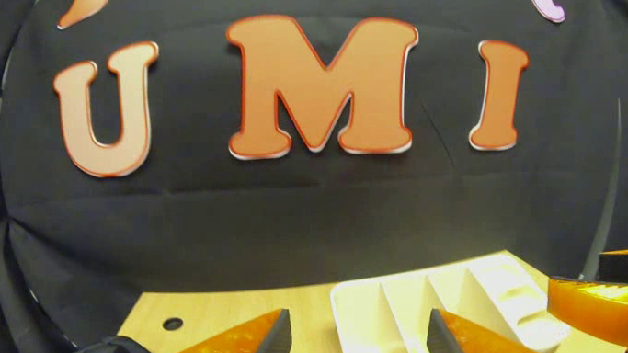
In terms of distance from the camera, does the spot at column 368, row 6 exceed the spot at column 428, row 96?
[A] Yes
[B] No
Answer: [B] No
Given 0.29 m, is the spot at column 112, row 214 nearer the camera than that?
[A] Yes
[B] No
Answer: [B] No
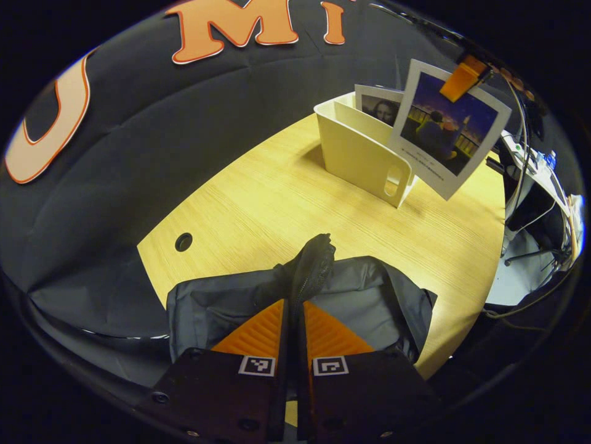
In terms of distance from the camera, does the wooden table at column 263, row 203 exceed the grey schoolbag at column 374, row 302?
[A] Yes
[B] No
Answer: [A] Yes
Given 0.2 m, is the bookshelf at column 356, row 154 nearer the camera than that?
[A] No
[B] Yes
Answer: [A] No
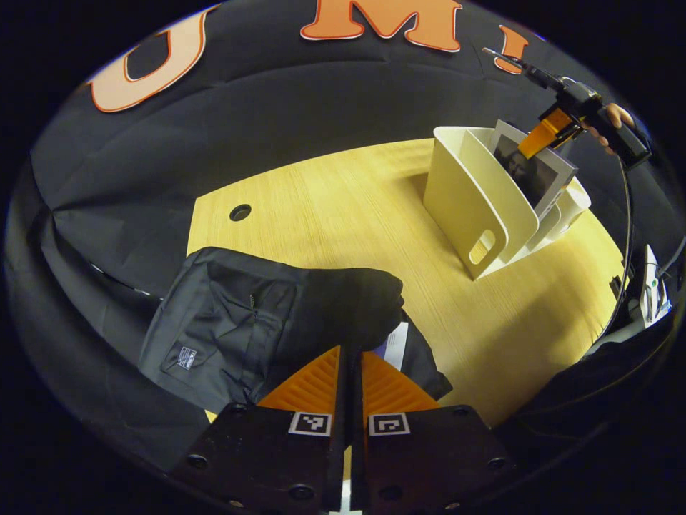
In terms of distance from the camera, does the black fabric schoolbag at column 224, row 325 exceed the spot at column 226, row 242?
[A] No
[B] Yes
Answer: [A] No
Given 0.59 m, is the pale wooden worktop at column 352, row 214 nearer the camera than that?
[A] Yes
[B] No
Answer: [A] Yes
